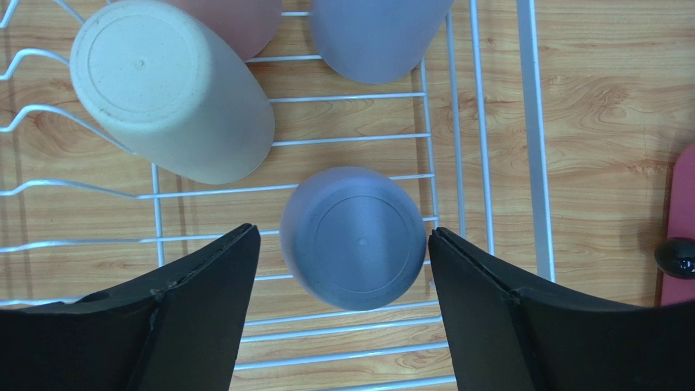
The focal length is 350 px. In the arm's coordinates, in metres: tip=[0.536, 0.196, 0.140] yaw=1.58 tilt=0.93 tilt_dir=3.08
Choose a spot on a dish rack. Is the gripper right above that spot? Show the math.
Dish rack: pixel (305, 333)
Going straight down, the gripper lands at: (341, 234)
Gap right in the image ≈ -0.020 m
Gap up in the image ≈ -0.083 m
Image right, in the arm's axes = (cos(yaw), sin(yaw)) = (cos(1.58), sin(1.58)) = (-0.009, 1.000)
Image up, in the arm's axes = (-sin(yaw), cos(yaw)) = (-1.000, -0.009)
Move = gap right * image right + gap up * image up = -0.020 * (-0.009, 1.000) + (-0.083) * (-1.000, -0.009) = (0.083, -0.019) m
Goal = tip + move = (0.536, 0.196) + (0.083, -0.019) = (0.619, 0.177) m
Distance to move = sqrt(0.083^2 + (-0.019)^2) = 0.085 m
Lined up (within 0.02 m)? 0.085 >= 0.02, so no
